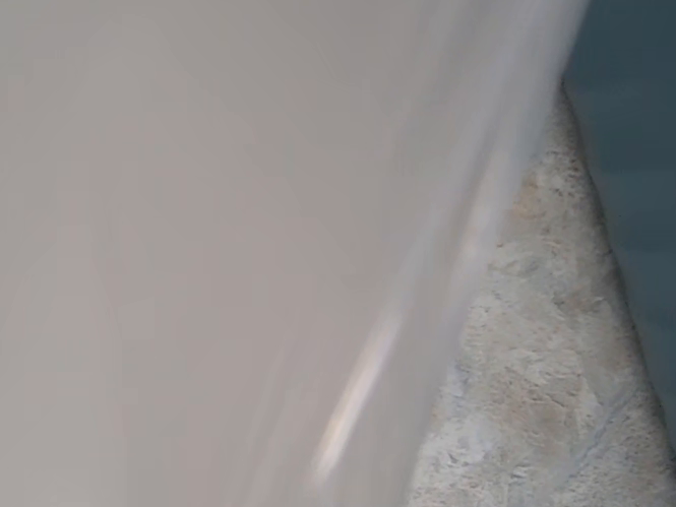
Range to pixel (674, 474)?
=> Its depth is about 0.258 meters.
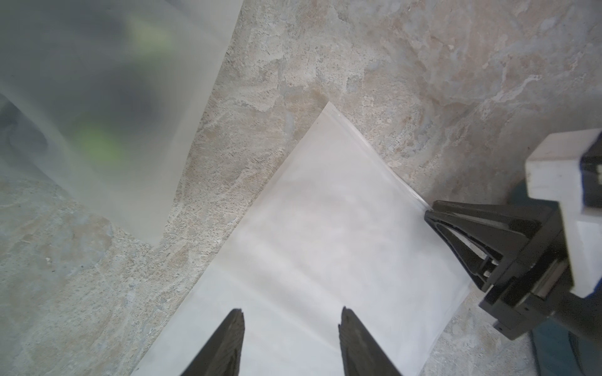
Range to pixel (90, 292)?
=> Its depth is about 0.163 meters.
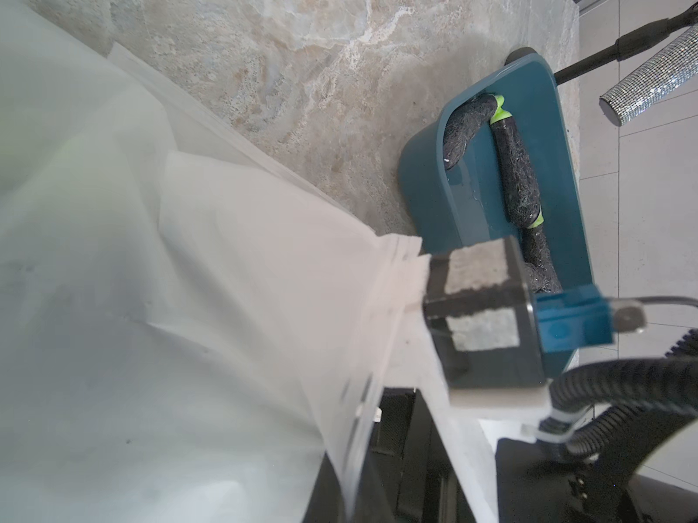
Range to pixel (430, 63)?
=> Its depth is about 0.332 meters.
